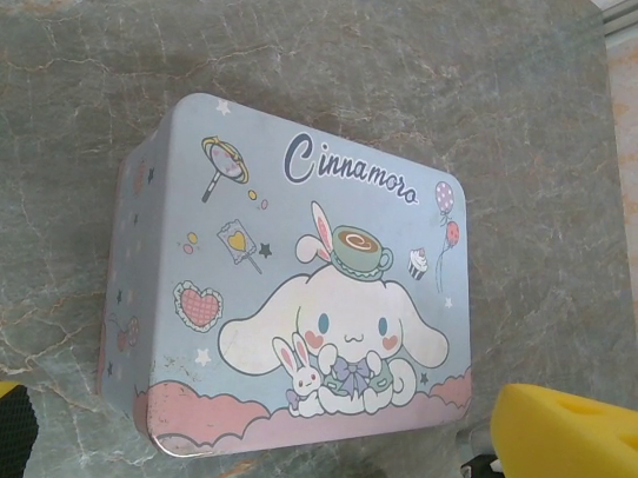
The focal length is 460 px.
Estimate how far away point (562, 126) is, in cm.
50.5
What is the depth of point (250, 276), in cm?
17.3
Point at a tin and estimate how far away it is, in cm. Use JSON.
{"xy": [285, 280], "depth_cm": 18.1}
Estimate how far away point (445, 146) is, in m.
0.380
